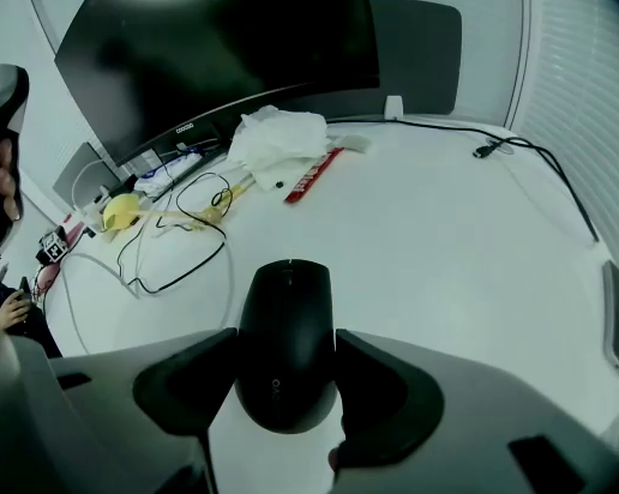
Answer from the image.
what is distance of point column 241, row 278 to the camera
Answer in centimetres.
17.9 cm
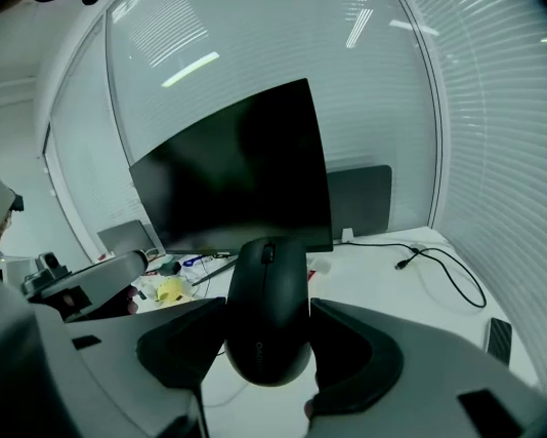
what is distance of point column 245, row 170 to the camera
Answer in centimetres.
32.4 cm
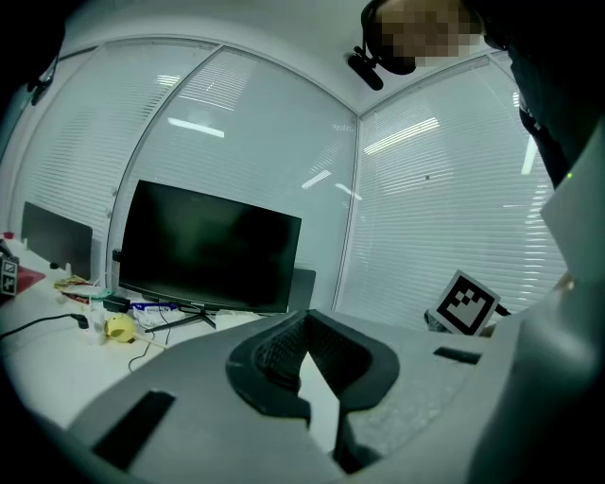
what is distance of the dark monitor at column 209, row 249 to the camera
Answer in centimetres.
40.2 cm
